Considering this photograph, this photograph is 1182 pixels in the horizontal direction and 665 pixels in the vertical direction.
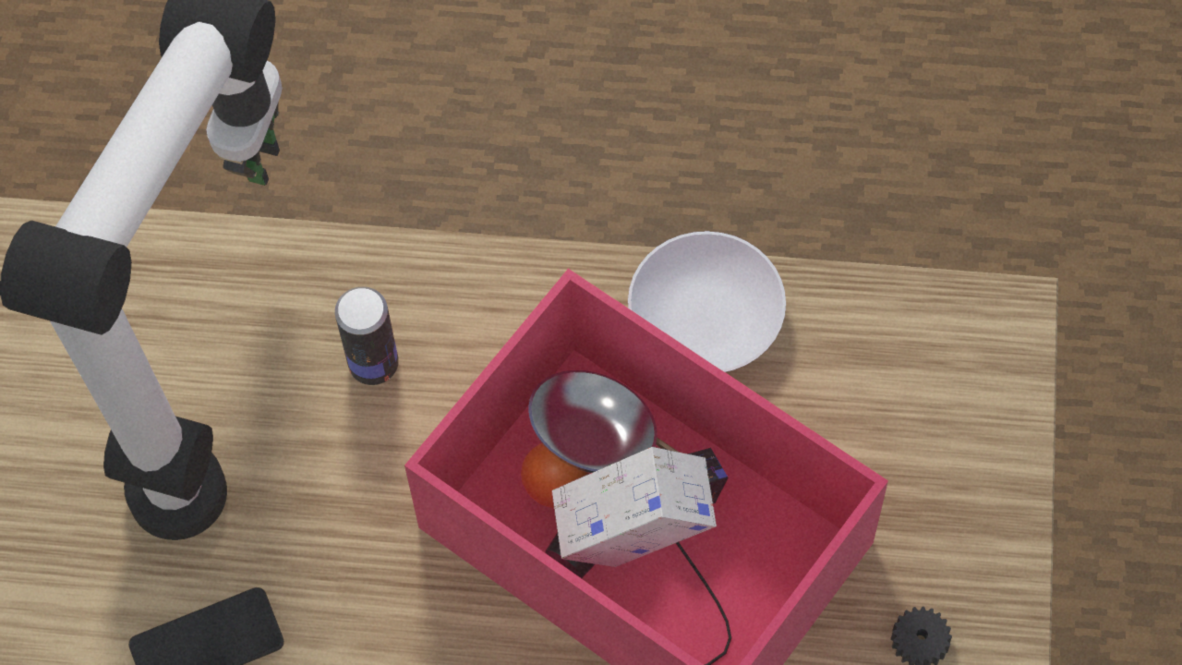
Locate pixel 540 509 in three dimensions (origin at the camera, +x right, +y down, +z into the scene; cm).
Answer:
(-5.1, 18.0, 257.4)

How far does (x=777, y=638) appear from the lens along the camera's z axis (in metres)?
2.38

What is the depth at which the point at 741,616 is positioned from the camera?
252.3 cm

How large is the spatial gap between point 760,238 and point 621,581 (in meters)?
1.14

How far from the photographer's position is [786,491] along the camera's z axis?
2.58 metres

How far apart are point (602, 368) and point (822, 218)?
1042 millimetres

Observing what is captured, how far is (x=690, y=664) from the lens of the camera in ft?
7.64

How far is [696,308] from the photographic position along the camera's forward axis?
8.743 ft

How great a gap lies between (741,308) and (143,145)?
2.438ft

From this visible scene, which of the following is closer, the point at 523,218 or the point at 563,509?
the point at 563,509

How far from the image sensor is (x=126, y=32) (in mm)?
3761

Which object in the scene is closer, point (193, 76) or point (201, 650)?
point (193, 76)

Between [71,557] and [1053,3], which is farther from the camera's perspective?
[1053,3]

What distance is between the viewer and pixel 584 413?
8.330 ft

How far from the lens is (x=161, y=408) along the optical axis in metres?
2.36

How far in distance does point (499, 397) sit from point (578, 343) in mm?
141

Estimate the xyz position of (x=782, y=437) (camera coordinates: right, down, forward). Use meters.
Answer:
(0.186, 0.102, 2.463)

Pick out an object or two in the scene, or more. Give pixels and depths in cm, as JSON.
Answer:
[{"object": "box", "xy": [633, 507], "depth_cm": 234.1}, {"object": "gear", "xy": [924, 628], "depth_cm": 249.5}]
